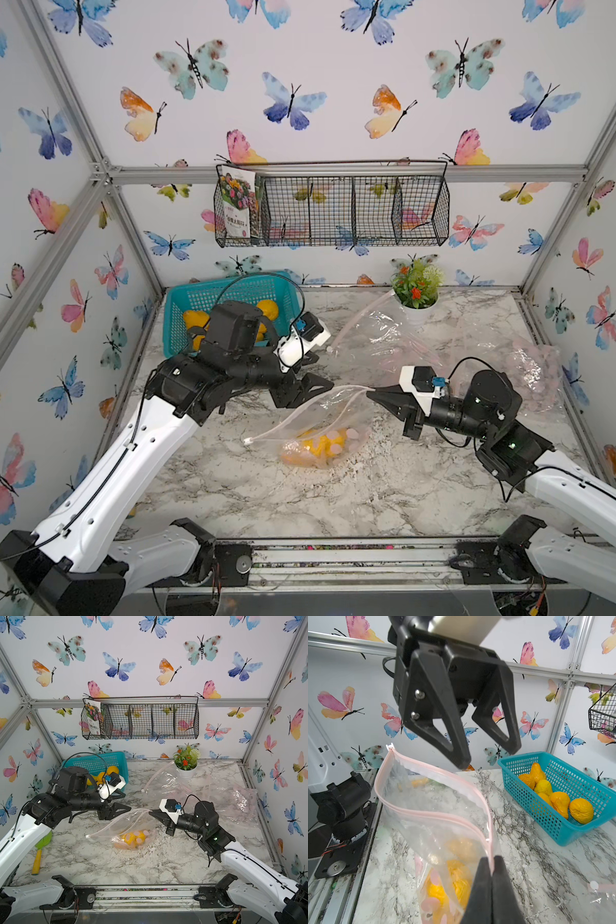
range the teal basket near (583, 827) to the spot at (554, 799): 6.5 in.
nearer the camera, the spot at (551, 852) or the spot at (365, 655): The spot at (551, 852).
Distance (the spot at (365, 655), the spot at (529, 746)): 27.5 in.
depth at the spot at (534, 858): 16.0 in.
